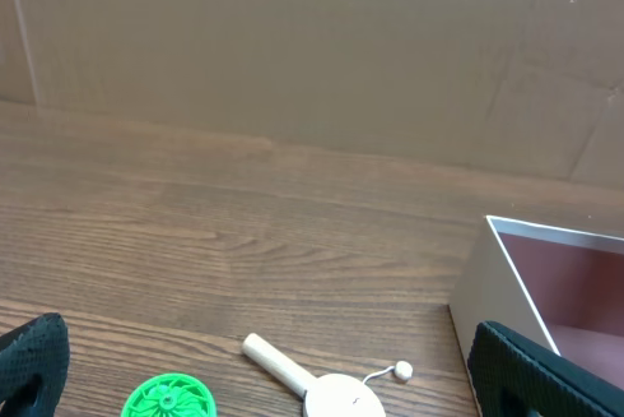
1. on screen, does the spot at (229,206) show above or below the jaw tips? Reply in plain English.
In the frame, the spot at (229,206) is above the jaw tips.
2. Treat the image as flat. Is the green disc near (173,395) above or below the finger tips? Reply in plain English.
In the image, the green disc near (173,395) is below the finger tips.
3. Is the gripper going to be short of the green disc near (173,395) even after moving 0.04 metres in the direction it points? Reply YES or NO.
YES
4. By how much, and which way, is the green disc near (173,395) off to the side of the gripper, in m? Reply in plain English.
Roughly 0.055 metres left.
